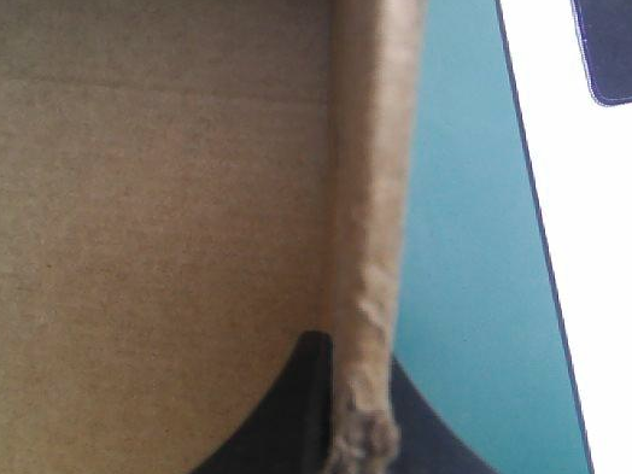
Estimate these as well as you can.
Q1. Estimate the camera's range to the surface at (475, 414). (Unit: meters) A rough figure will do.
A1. About 0.24 m

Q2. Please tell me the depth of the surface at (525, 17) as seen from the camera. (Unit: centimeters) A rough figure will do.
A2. About 24 cm

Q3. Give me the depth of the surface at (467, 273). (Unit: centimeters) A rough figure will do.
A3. About 24 cm

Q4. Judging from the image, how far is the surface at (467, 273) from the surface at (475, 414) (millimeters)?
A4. About 55 mm

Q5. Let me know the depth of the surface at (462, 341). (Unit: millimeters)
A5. About 237 mm

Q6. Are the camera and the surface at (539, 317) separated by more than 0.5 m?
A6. Nope

